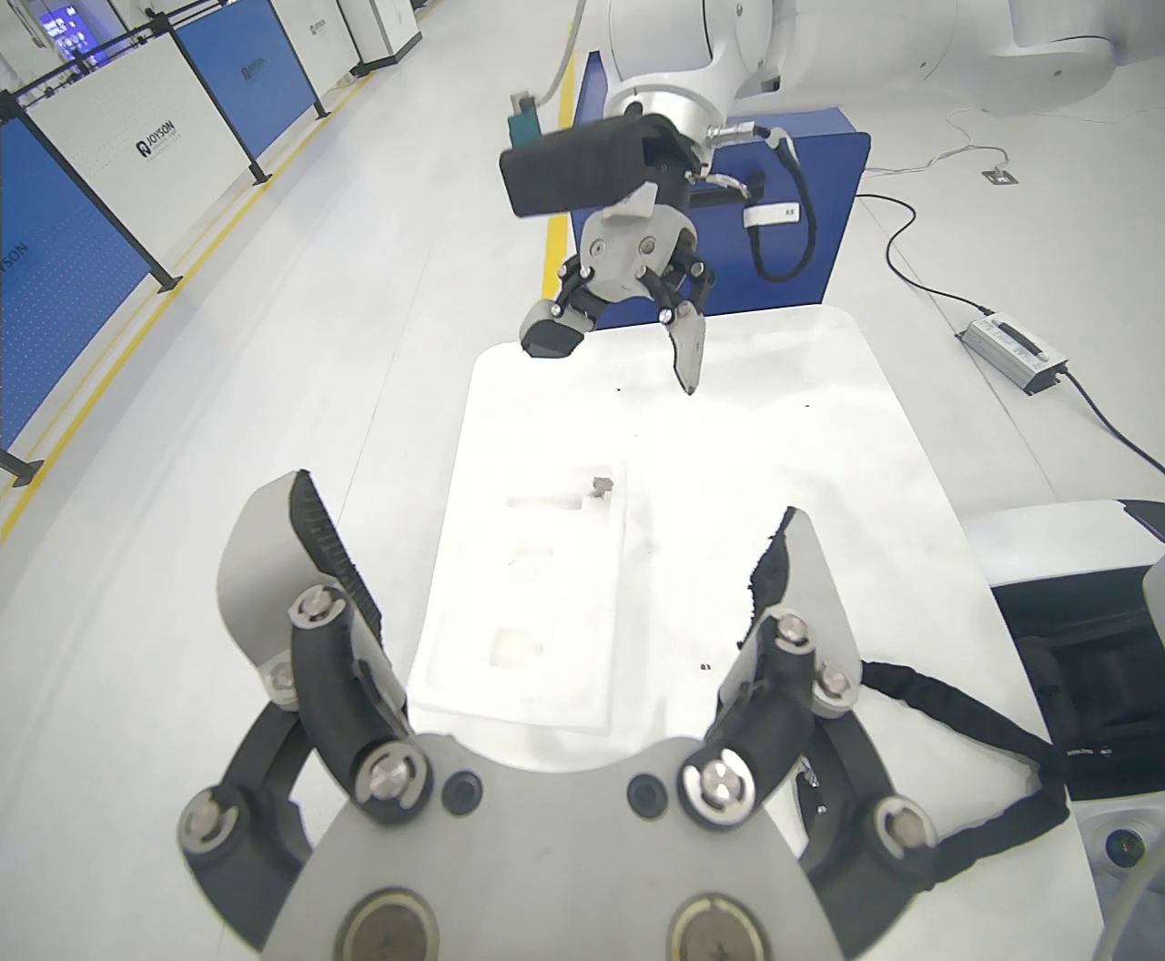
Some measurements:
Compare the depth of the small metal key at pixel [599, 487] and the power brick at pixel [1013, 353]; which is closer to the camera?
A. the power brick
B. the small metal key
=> B. the small metal key
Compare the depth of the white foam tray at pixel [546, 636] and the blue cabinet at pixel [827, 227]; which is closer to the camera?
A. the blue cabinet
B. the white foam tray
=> B. the white foam tray
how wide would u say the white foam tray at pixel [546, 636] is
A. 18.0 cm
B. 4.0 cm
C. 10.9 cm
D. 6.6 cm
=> A. 18.0 cm
